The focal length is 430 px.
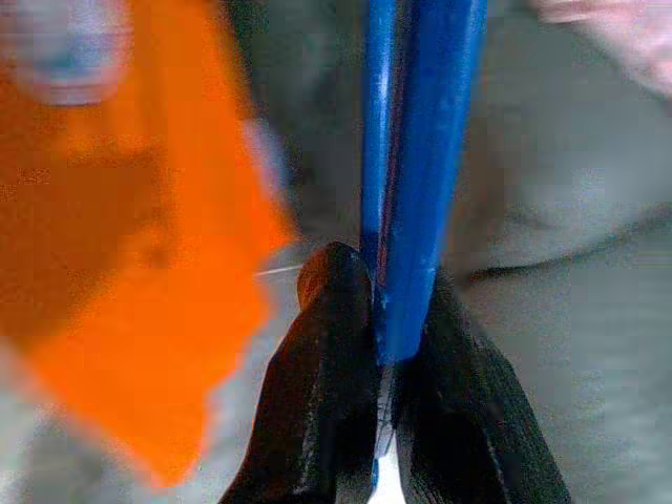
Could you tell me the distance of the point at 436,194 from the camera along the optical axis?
55mm

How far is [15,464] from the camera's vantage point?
2.059 feet

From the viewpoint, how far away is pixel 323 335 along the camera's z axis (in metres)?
0.064

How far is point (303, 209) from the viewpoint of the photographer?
966mm

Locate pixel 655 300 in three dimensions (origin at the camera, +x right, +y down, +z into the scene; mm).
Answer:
(334, 60, 441)

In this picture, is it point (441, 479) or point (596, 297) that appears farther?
point (596, 297)

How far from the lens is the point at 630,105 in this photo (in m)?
0.370

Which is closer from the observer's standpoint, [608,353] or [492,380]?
[492,380]

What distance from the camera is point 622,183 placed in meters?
0.367

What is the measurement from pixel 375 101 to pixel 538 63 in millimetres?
371

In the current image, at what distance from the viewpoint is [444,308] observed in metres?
0.069

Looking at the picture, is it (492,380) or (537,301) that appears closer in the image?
(492,380)

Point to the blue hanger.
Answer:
[420,168]

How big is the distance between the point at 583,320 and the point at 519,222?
11.9 cm

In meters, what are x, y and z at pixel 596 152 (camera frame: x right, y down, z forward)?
(0.224, -0.078, 0.363)

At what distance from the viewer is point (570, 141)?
36.5 cm

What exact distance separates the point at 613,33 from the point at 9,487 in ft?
3.082

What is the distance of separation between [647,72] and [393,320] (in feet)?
1.473
